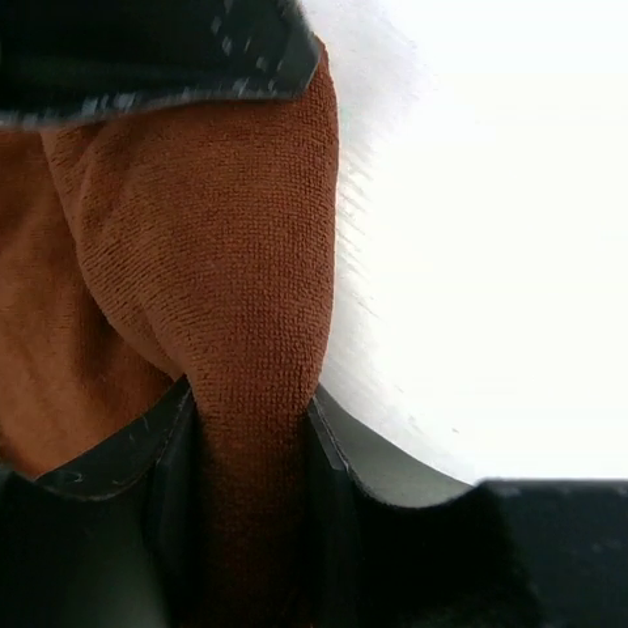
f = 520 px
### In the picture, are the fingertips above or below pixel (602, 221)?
below

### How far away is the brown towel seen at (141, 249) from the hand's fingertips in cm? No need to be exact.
5 cm

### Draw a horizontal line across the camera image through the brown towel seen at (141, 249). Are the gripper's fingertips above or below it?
below

